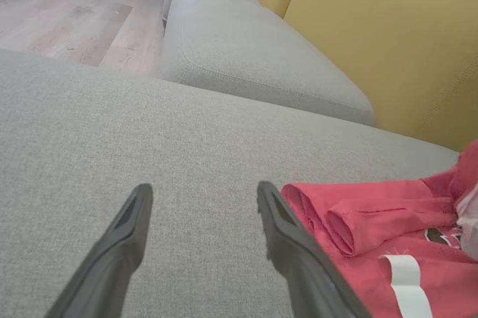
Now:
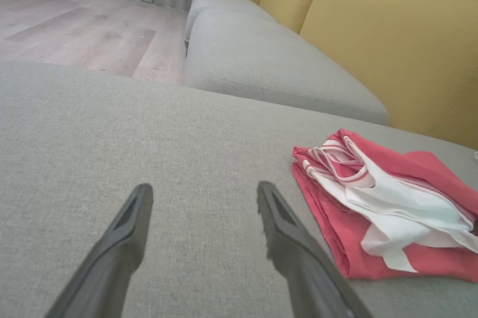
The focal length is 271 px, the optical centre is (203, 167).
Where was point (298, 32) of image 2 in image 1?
[282, 16]
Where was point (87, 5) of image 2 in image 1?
out of view
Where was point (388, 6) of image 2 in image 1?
out of view
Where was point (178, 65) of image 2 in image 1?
[155, 46]
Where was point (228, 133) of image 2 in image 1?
[203, 146]
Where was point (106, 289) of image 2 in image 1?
on the gripper
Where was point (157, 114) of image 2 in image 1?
[115, 119]
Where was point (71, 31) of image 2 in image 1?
[37, 4]
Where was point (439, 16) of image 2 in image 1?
[432, 8]
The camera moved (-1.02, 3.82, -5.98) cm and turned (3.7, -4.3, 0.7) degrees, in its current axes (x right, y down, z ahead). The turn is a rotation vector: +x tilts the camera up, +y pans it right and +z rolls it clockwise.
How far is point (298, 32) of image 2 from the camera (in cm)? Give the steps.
Same point in image 1: (282, 16)
Lens distortion: small
Without the rotation = (282, 16) rotated by (-3.7, 4.3, -0.7) degrees = (300, 34)
Shift in x = 300 - 298 = 2 px, too small to triangulate
Depth ≈ 160.6 cm
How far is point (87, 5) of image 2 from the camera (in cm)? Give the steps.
Same point in image 1: out of view, so can't triangulate
Depth ≈ 250.4 cm
